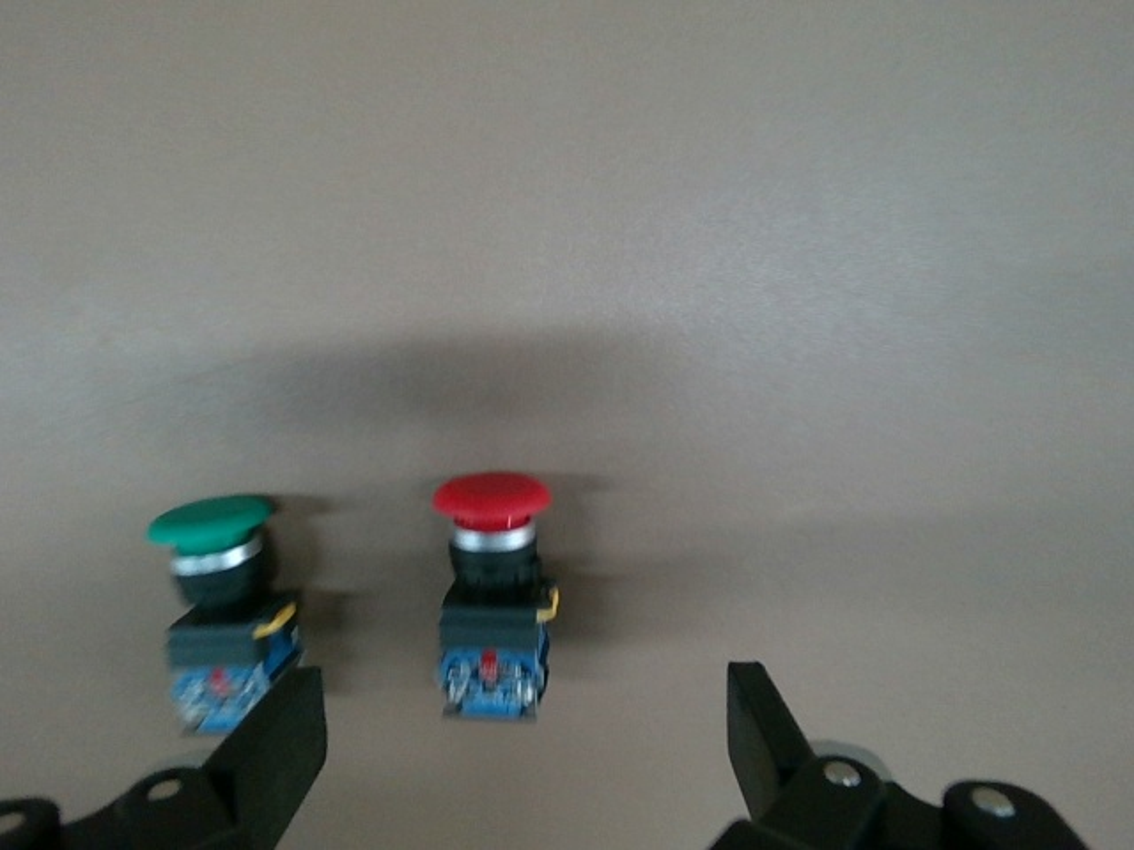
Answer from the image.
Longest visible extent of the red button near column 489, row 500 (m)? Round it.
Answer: Roughly 0.04 m.
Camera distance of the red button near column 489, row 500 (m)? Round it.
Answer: Roughly 0.22 m.
